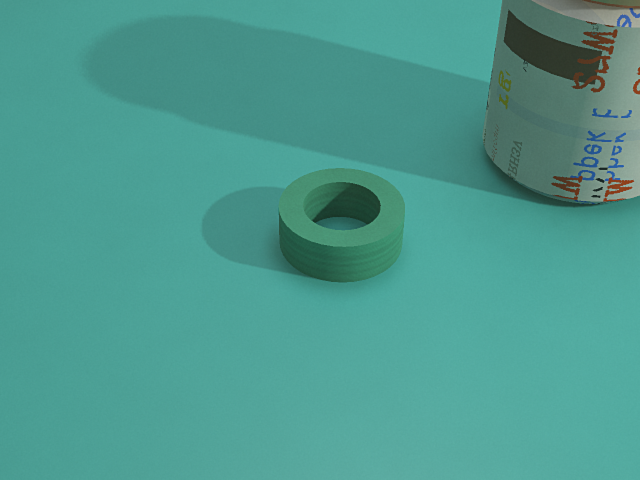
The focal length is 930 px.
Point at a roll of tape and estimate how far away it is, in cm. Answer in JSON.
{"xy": [341, 247], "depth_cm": 36.2}
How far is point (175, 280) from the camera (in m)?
0.374
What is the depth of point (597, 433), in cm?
31.8
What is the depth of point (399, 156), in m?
0.442
